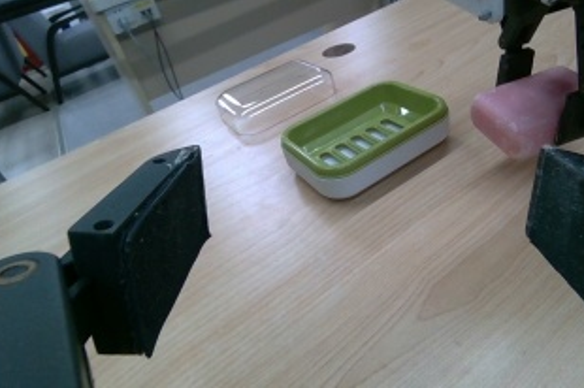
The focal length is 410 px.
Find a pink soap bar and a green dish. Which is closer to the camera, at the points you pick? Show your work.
Pink soap bar: at (515, 110), depth ≈ 26.2 cm
Green dish: at (347, 136), depth ≈ 36.7 cm
Comparison: 26.2 < 36.7
Closer: pink soap bar
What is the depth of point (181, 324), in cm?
26.8
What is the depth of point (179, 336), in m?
0.261
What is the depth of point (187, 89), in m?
1.405
